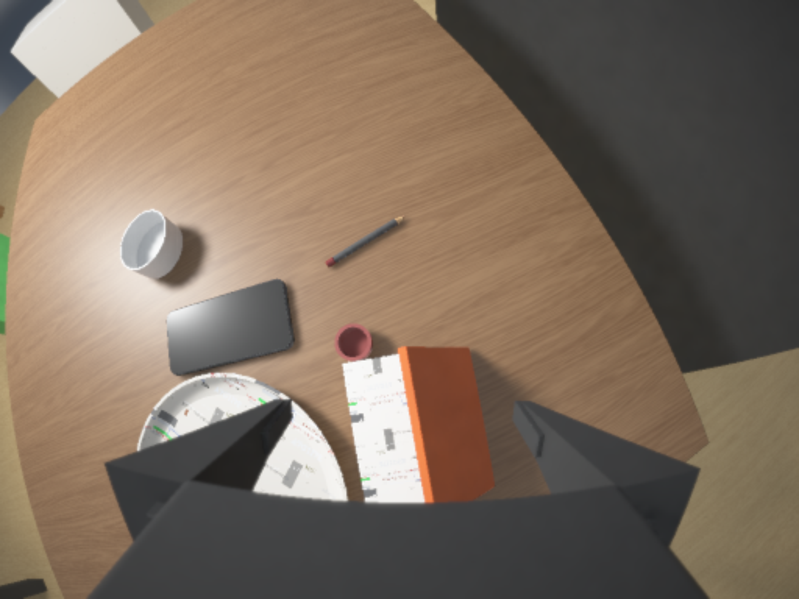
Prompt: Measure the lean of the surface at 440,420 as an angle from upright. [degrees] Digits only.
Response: 35

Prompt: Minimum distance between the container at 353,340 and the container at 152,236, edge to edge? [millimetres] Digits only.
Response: 237

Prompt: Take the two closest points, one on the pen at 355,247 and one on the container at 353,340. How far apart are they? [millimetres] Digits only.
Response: 68

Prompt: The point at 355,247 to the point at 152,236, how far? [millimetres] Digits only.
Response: 283

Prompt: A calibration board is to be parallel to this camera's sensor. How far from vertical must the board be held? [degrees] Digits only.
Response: 73

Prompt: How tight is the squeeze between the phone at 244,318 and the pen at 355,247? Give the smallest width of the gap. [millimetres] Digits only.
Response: 48

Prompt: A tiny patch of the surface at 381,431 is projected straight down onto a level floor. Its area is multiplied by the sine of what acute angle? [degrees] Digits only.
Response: 90

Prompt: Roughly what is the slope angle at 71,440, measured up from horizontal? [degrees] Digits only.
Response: 0

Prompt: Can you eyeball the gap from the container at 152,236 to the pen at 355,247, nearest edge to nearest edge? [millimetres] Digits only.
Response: 198

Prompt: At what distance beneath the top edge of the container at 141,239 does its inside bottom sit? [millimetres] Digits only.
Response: 32

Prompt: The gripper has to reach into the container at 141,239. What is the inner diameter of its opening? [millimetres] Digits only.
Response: 77

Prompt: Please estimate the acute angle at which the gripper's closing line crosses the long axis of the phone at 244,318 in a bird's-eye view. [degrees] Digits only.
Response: 14

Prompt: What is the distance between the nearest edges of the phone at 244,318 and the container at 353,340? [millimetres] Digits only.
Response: 47

